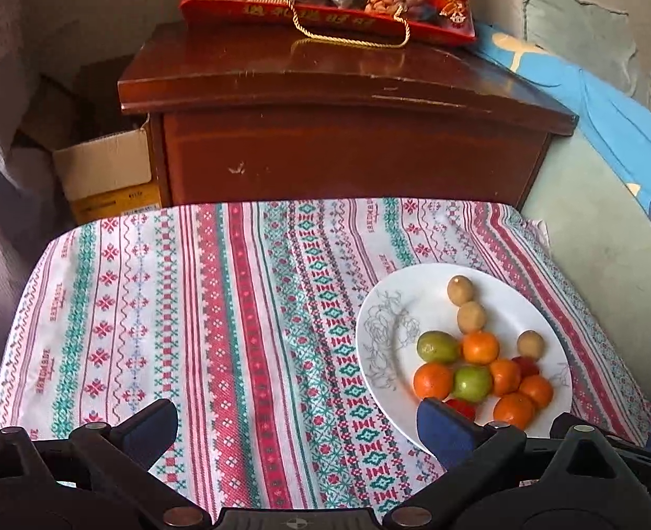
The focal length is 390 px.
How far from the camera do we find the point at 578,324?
35.3 centimetres

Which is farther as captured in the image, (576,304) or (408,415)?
(576,304)

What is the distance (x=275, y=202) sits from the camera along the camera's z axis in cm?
37.3

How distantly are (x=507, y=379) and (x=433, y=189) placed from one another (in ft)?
0.769

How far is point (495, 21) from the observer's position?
0.578 meters

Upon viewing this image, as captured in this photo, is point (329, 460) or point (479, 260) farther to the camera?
point (479, 260)

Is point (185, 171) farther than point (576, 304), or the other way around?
point (576, 304)

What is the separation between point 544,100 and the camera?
0.389 metres

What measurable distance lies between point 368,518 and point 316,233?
1.125 feet

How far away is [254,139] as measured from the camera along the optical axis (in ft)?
1.073

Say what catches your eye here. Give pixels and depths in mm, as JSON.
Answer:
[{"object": "counter", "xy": [192, 313], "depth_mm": 309}]

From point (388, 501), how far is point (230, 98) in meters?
0.315

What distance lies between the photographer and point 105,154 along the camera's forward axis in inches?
15.93

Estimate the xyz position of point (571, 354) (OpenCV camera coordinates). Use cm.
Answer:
(24.9, 8.2, 32.8)

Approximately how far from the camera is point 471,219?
0.448 meters

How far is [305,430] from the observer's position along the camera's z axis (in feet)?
0.820

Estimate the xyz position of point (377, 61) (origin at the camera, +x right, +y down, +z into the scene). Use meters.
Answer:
(0.054, -0.204, 0.351)

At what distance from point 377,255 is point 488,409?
183 millimetres
